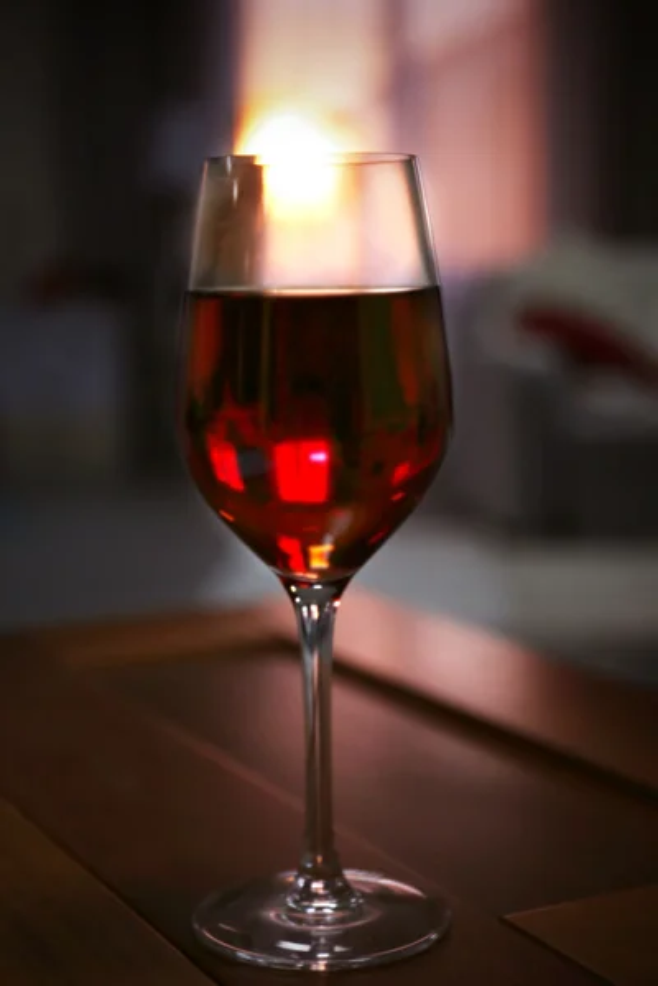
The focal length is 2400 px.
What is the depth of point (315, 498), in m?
0.675
